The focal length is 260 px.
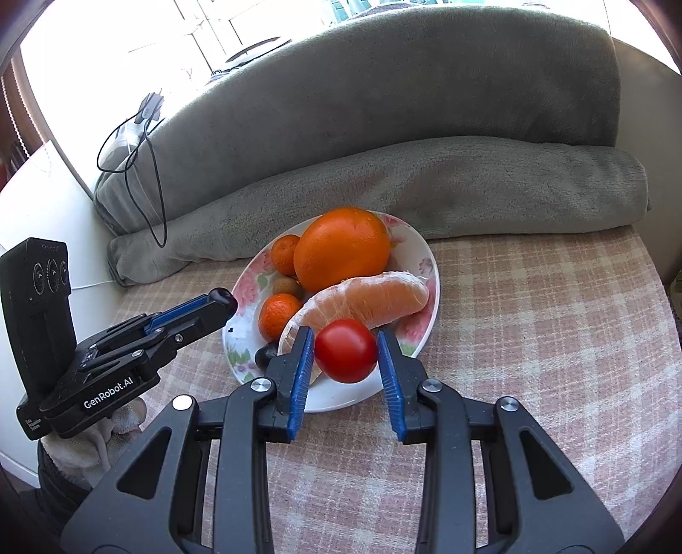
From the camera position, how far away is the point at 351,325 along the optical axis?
124 millimetres

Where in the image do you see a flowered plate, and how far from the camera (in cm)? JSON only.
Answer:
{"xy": [420, 252], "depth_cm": 18.6}

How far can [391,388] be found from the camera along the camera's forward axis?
84 mm

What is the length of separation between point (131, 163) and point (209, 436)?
15.42 inches

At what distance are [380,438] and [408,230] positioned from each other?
15.3 centimetres

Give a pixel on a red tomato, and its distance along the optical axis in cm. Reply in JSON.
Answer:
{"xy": [346, 350], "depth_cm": 11.6}

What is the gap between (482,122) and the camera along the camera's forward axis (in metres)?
0.176

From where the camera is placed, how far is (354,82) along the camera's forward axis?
0.176m

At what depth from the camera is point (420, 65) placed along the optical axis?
153mm

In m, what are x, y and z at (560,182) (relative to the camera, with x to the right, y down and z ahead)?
(0.180, -0.072, 0.152)

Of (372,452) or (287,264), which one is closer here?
(372,452)

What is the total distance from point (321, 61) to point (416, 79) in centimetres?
7.8

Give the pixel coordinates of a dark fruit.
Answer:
[265, 355]

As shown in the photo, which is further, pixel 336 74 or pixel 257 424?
pixel 336 74

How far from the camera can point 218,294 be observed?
167 millimetres

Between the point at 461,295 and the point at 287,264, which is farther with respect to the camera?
the point at 287,264

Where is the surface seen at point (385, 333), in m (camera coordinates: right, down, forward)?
(0.019, 0.029, 0.115)

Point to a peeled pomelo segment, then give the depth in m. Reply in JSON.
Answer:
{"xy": [362, 298], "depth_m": 0.154}

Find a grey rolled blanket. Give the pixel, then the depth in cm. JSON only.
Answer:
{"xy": [490, 188], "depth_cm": 18.0}

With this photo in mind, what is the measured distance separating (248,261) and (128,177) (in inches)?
9.85

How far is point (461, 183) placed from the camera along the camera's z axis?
0.630 feet

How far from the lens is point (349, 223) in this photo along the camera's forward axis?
6.97 inches
